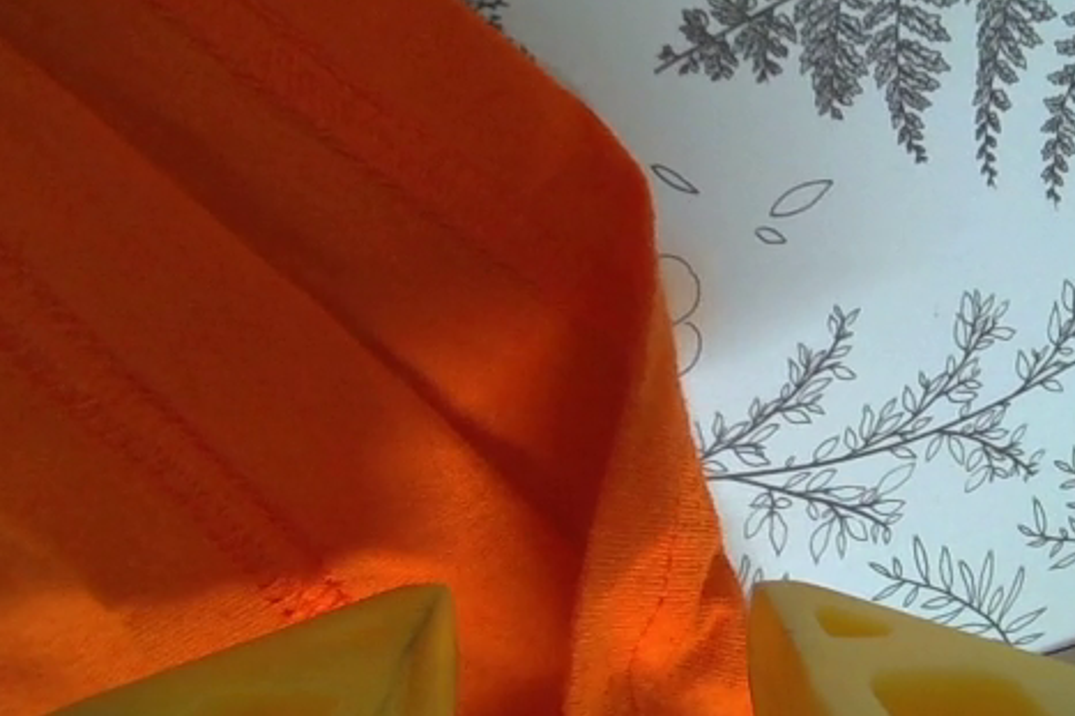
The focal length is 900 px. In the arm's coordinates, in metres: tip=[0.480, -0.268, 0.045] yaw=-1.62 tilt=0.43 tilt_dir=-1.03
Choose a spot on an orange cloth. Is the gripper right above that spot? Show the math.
Orange cloth: at (254, 321)
Where the gripper would land: (548, 539)
Error right in the image ≈ -0.032 m
Error up in the image ≈ 0.031 m
Image right, in the arm's axes = (cos(yaw), sin(yaw)) = (cos(-1.62), sin(-1.62)) = (-0.049, -0.999)
Image up, in the arm's axes = (-sin(yaw), cos(yaw)) = (0.999, -0.049)
Move = error right * image right + error up * image up = -0.032 * (-0.049, -0.999) + 0.031 * (0.999, -0.049) = (0.033, 0.030) m
New position = tip + move = (0.480, -0.268) + (0.033, 0.030) = (0.513, -0.238) m
Length of the move = sqrt(0.033^2 + 0.030^2) = 0.045 m
Lined up (within 0.02 m)? 0.045 >= 0.02, so no
